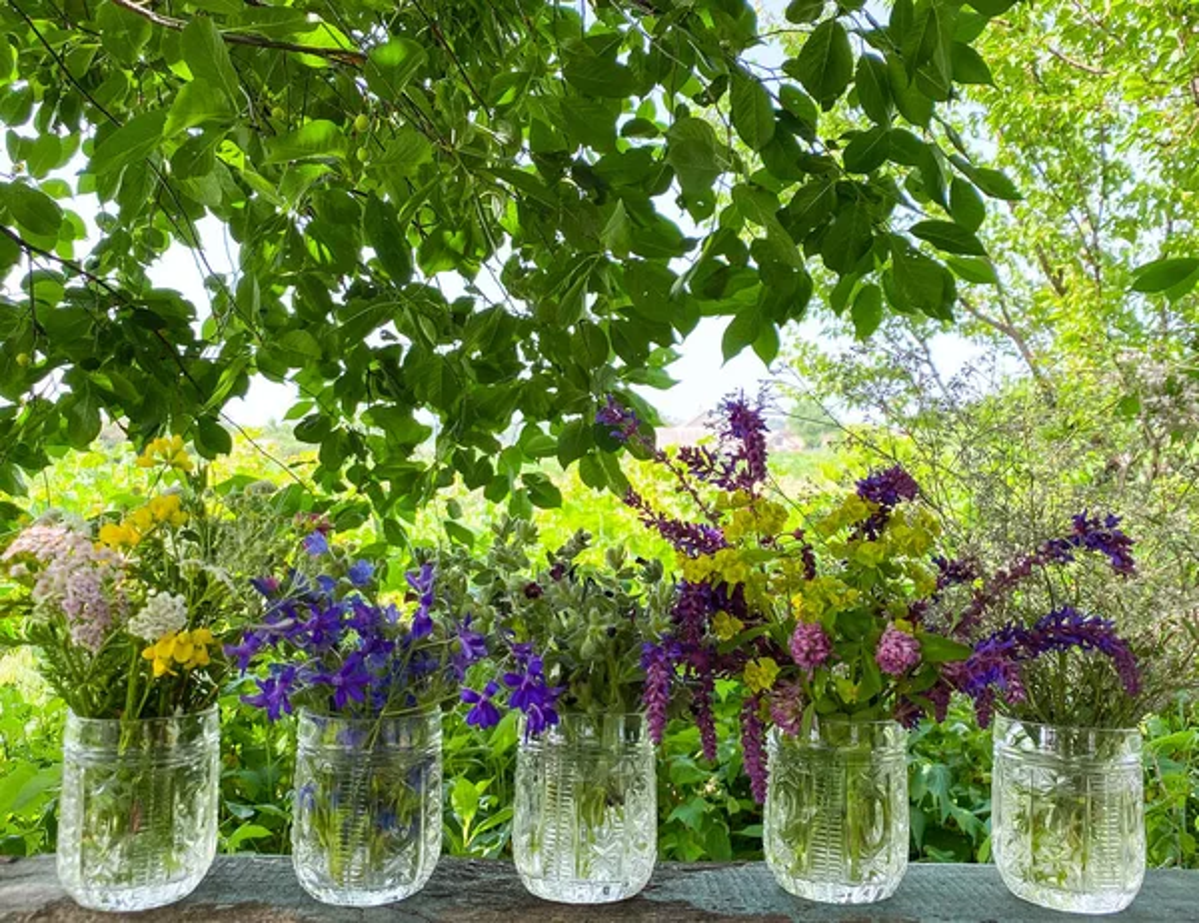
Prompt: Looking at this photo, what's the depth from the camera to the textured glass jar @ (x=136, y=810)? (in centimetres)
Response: 81.5 cm

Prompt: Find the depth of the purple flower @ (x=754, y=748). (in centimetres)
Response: 81.0 cm

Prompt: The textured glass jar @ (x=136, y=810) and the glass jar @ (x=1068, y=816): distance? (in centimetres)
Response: 46.9 cm

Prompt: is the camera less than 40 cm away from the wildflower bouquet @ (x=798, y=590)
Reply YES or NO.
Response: NO

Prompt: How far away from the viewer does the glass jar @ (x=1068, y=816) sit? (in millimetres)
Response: 829 mm

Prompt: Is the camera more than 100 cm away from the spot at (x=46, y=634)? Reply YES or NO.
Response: NO

